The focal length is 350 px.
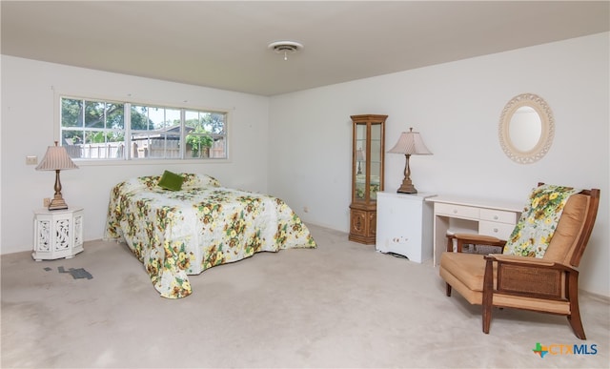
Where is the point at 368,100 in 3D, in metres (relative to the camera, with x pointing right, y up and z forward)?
(0.92, 1.22, 5.06)

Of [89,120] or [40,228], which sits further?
[89,120]

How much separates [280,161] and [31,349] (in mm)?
4840

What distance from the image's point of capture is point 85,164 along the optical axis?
4.66 m

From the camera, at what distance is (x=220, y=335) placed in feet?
7.76

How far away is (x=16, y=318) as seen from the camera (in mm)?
2547

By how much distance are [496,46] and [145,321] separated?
4037 millimetres

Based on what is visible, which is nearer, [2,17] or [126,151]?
[2,17]

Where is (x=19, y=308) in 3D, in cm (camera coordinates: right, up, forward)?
(-222, -96, 271)

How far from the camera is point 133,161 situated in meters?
5.08

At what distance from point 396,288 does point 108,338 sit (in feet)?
7.64

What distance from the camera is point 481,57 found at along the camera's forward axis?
388 centimetres

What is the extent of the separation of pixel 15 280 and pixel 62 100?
2.38 metres

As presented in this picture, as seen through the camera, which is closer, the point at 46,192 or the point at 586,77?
the point at 586,77

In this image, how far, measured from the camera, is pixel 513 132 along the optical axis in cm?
367

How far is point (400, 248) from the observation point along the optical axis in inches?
165

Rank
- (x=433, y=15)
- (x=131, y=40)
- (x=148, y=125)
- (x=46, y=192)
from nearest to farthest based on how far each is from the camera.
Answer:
(x=433, y=15) < (x=131, y=40) < (x=46, y=192) < (x=148, y=125)

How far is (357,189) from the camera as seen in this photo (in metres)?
4.99

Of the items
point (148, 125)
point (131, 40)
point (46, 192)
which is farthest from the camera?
point (148, 125)

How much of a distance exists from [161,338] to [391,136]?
3736 mm

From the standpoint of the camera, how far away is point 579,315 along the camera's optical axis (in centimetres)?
256

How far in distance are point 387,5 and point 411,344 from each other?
7.89ft

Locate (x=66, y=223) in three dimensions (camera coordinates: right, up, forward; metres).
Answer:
(-2.74, -0.45, 4.00)
